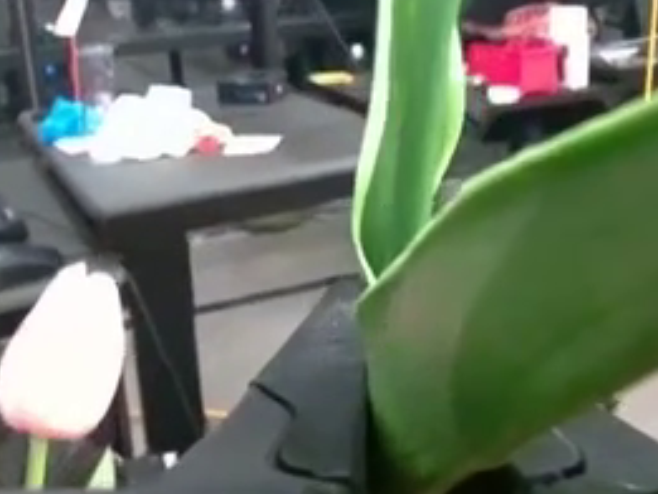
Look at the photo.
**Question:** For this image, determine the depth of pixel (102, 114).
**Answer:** about 109.2 centimetres

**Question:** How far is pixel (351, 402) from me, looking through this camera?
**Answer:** about 7.3 centimetres

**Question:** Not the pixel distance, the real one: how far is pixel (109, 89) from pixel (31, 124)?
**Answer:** about 19.7 centimetres

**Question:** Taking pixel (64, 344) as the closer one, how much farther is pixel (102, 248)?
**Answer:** about 69.4 centimetres

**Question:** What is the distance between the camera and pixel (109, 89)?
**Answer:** about 107.7 centimetres

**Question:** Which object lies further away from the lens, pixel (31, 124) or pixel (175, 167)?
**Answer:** pixel (31, 124)

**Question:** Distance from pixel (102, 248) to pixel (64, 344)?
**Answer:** about 71.8 centimetres

